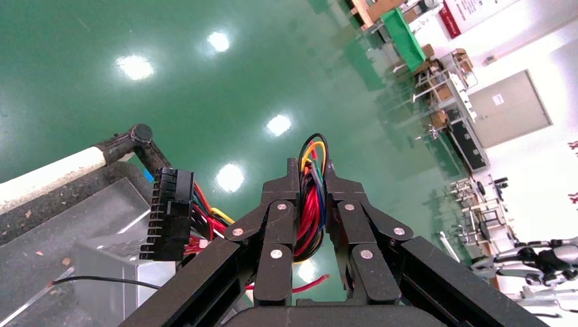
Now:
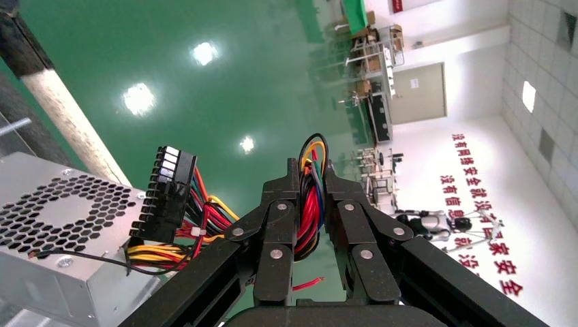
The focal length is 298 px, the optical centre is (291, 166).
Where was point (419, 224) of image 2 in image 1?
[552, 257]
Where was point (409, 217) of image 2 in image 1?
[536, 250]
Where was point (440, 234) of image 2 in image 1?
out of view
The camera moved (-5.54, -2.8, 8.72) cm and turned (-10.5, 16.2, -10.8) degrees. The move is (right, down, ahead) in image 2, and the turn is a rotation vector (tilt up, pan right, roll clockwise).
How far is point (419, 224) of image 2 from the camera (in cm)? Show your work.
Match in image 1: (552, 257)
Lens distortion: small
With the camera's turn undone = (552, 257) rotated by (10.5, -16.2, 10.8) degrees = (411, 221)
Parallax in x = 411 - 419 = -8 px, too small to triangulate
Estimated depth: about 419.8 cm
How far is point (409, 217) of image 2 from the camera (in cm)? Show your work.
Match in image 1: (536, 250)
Lens distortion: small
With the camera's turn undone = (536, 250) rotated by (10.5, -16.2, 10.8) degrees = (402, 214)
Parallax in x = 402 - 409 = -7 px, too small to triangulate
Estimated depth: about 446.2 cm
